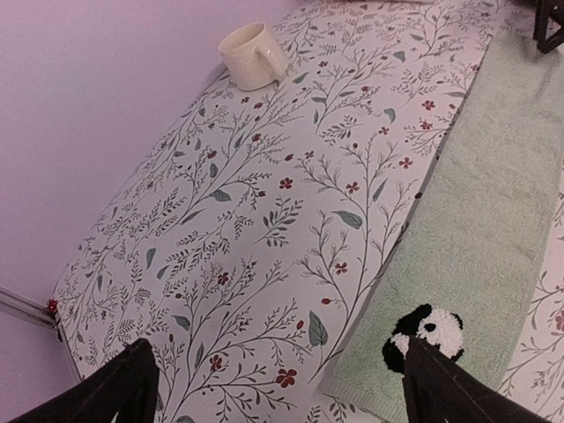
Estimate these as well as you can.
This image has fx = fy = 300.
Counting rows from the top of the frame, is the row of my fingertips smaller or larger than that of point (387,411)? smaller
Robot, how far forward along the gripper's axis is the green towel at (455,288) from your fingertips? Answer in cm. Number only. 9.9
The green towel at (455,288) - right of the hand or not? yes
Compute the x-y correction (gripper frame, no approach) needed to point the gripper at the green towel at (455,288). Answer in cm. right: 14.1, down: 6.2
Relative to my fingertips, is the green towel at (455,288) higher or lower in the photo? higher
